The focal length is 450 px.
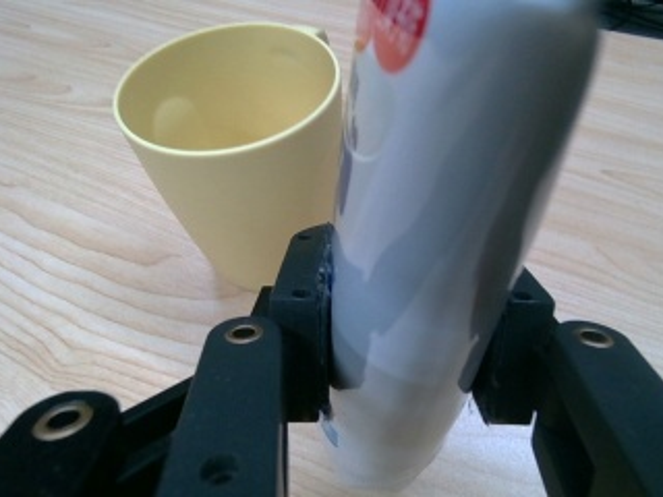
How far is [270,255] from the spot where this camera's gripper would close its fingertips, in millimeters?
98

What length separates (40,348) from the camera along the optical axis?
22.6 centimetres

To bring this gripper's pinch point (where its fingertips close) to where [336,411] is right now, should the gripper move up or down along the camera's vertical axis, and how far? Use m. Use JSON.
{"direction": "down", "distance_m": 0.025}

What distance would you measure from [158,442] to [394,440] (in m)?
0.042

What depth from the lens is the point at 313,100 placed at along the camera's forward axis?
0.681 ft

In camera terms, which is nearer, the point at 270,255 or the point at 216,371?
the point at 216,371

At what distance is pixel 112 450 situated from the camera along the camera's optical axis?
5.8cm

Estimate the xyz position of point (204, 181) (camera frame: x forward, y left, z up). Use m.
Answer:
(0.157, 0.043, 0.023)

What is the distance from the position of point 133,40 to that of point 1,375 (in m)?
0.303

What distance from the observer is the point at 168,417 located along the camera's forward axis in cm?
6.9

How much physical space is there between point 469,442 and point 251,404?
15.3cm

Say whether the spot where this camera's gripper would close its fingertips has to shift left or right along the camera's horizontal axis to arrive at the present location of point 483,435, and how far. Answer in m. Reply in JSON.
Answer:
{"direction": "right", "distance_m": 0.048}

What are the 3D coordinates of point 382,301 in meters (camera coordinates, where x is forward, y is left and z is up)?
(0.067, -0.008, -0.008)

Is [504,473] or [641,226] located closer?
[504,473]

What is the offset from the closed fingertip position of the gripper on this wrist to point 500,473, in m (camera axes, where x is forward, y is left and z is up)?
(0.063, -0.052, -0.083)

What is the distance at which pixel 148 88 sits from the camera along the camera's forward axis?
0.190 meters

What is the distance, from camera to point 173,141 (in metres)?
0.206

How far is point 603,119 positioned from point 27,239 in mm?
370

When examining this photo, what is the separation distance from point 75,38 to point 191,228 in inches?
12.92

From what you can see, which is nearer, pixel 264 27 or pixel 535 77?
pixel 535 77

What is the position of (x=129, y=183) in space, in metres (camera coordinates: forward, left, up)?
(0.292, 0.127, 0.041)

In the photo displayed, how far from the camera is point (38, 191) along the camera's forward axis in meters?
0.294

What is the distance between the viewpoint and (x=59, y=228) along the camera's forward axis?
27.3cm

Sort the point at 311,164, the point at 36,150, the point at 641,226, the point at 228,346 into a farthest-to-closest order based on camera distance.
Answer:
the point at 36,150 > the point at 641,226 > the point at 311,164 > the point at 228,346

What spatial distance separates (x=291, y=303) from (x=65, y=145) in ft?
1.020

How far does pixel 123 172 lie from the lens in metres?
0.298

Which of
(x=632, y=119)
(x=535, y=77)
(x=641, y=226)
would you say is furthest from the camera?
(x=632, y=119)
